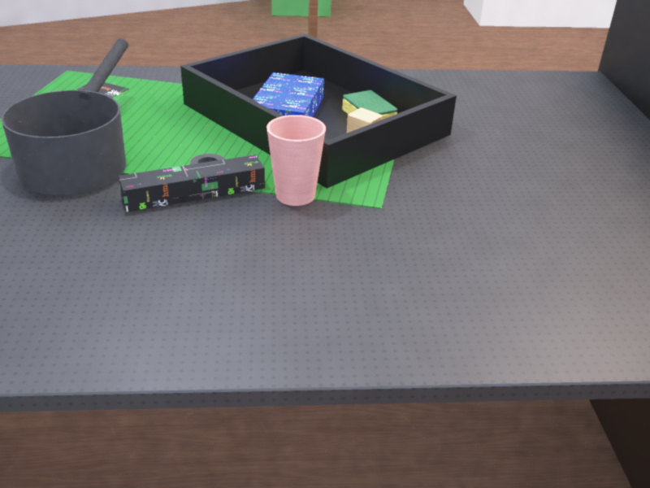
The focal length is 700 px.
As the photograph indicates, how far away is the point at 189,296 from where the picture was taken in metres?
0.866

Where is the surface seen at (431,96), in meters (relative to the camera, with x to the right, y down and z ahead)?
(0.188, -0.260, 1.240)

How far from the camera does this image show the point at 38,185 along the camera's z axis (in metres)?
1.039

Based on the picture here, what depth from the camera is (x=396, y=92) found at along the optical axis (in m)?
1.299

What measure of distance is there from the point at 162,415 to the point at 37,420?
264mm

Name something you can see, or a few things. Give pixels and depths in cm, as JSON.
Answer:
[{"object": "pot", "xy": [69, 154], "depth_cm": 100.9}, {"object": "cup", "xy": [296, 157], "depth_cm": 98.5}, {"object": "box", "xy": [292, 94], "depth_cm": 127.2}]

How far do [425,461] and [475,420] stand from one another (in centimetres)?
16.7

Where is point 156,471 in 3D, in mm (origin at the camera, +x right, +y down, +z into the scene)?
(-339, 457, 1413)

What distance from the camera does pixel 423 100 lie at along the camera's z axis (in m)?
1.257

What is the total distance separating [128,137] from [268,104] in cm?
24.7

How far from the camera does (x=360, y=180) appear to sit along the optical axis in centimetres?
111.2

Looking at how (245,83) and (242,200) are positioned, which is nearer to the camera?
(242,200)

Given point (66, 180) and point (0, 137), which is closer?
point (66, 180)

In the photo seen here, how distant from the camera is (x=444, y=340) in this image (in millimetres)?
817

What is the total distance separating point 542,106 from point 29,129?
93.8 cm

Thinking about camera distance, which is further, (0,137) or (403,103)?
(403,103)

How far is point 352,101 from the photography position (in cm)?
128.2

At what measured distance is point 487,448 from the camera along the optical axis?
58.61 inches
